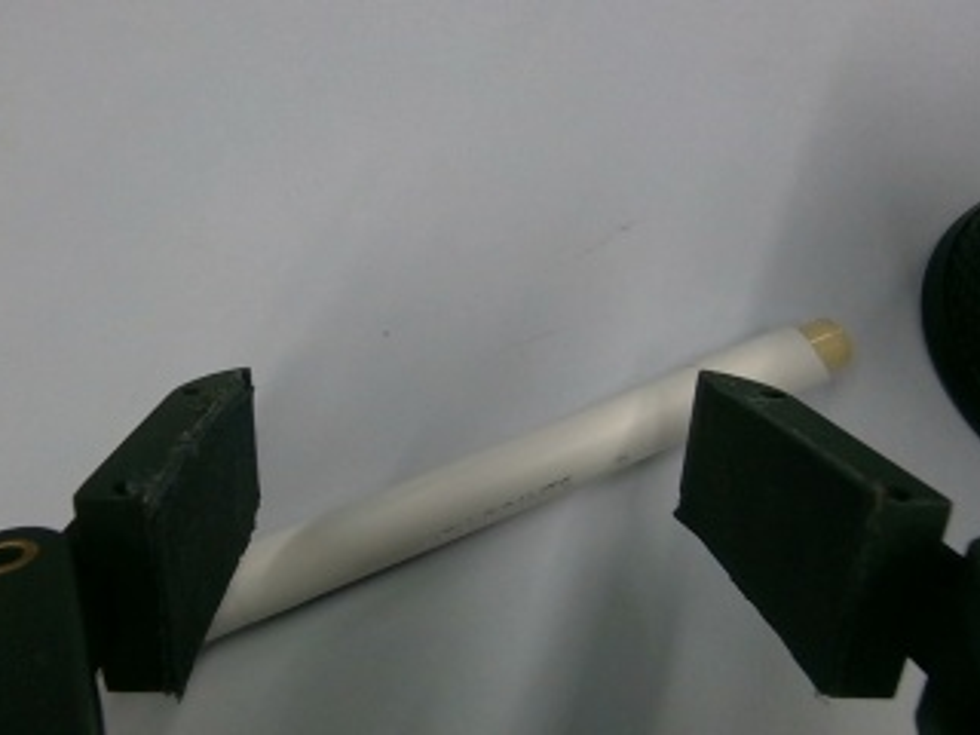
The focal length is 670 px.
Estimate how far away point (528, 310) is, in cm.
14.3
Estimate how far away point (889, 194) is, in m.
0.148
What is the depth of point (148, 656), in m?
0.060
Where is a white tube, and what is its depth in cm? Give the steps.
Position in the image: (326, 552)
Edges: (509, 442), (535, 505)
Span in the image = sqrt((535 - 509)^2 + (505 - 442)^2) = 68 px
Real span: about 1.2 cm
Depth = focal length * real span / span in the image = 670 * 1.2 / 68 = 11.8 cm
